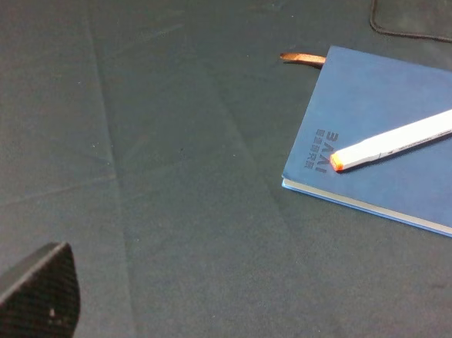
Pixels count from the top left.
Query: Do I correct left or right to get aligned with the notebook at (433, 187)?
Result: Hmm, right.
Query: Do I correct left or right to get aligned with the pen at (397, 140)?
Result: Hmm, right.
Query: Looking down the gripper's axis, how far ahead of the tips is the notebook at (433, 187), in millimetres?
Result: About 230 millimetres, forward only.
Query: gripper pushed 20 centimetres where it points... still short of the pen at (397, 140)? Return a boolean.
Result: True
